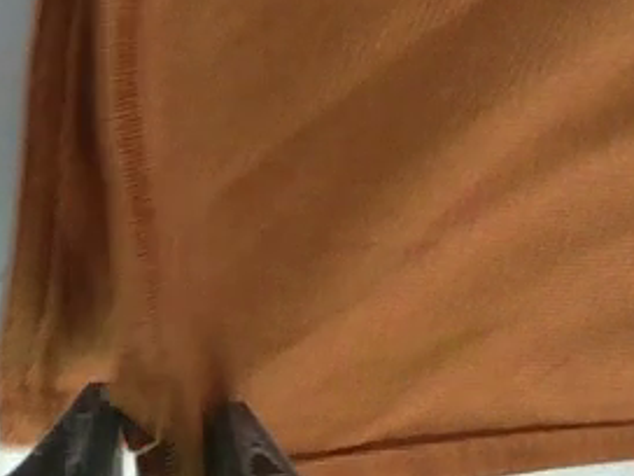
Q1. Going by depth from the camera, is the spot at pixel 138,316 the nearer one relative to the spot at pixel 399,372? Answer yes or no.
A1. Yes.

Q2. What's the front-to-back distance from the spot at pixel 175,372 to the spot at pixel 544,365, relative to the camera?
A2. 4.5 centimeters.

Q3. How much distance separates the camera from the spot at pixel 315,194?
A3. 15.3 centimeters.

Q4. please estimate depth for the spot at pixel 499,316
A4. 18.2 centimeters.

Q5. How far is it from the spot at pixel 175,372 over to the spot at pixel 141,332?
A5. 0.9 centimeters.

